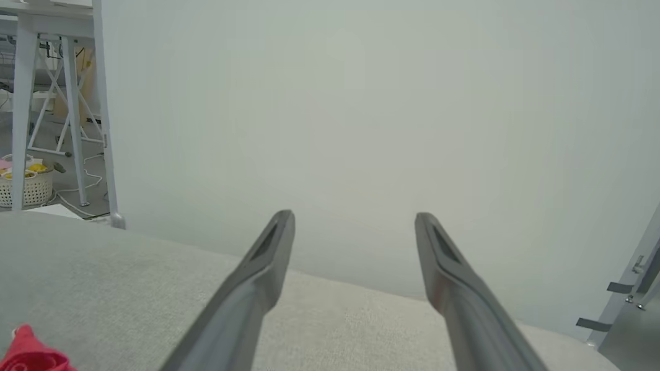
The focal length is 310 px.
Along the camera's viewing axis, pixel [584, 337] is 23 in out.
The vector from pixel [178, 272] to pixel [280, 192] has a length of 12 in.
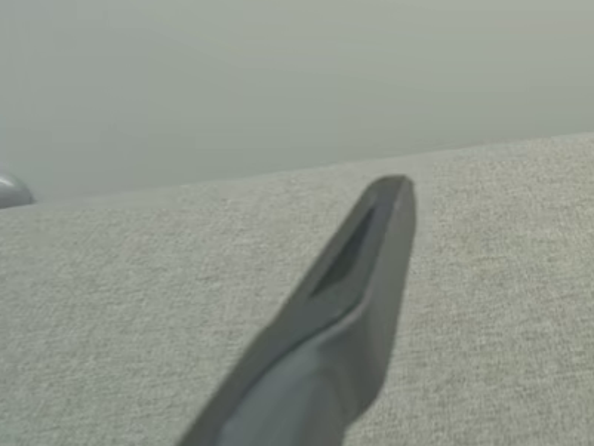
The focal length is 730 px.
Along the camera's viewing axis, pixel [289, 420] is 3 in out.
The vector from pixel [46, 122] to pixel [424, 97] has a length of 12 in.
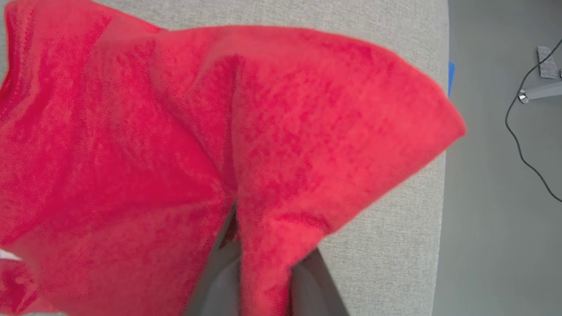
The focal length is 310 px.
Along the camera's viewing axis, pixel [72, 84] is 6 in out.
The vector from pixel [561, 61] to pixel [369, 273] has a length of 52 in.
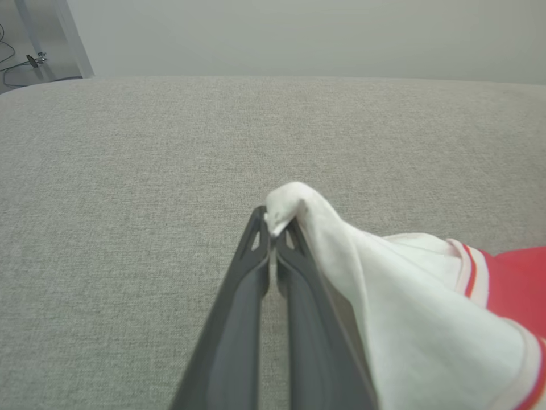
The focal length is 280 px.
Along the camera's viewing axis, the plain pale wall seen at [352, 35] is 21 in out.
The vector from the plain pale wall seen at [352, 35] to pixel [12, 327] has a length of 25 in.
